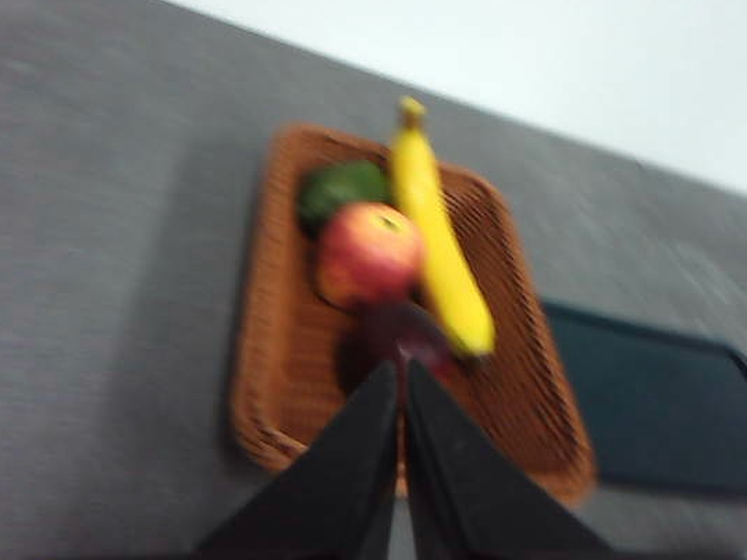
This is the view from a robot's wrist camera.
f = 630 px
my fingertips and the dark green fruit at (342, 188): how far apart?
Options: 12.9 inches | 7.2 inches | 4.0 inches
12.9 inches
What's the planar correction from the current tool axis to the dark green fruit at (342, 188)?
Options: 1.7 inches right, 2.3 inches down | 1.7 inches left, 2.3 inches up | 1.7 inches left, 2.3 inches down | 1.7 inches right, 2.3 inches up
1.7 inches left, 2.3 inches down
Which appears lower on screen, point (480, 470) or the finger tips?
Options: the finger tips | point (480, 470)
point (480, 470)
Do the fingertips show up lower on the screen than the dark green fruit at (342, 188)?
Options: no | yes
yes
